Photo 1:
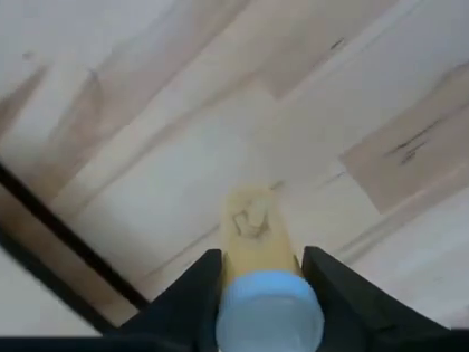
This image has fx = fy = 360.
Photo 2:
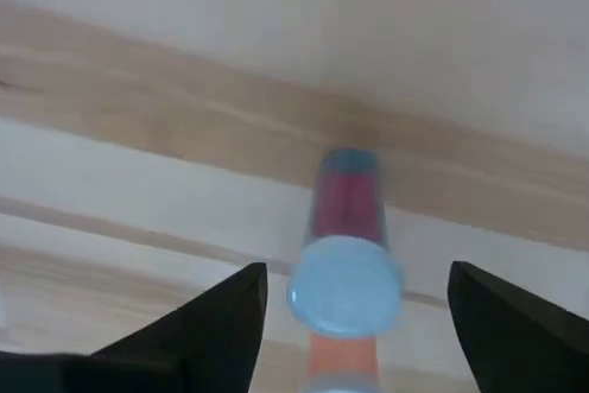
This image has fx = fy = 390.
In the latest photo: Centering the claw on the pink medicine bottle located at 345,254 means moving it 0.5 cm left and 1.7 cm up.
